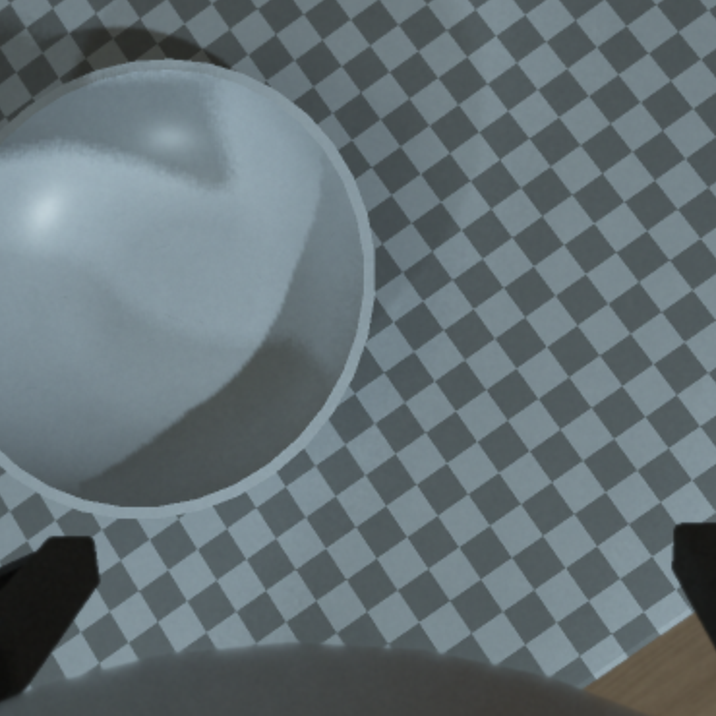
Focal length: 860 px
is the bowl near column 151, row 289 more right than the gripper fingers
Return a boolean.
False
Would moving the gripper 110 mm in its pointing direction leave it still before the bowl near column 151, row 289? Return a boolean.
True
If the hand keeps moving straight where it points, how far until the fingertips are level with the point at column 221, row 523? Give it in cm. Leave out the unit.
12.6
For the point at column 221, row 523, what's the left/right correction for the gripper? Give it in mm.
left: 54
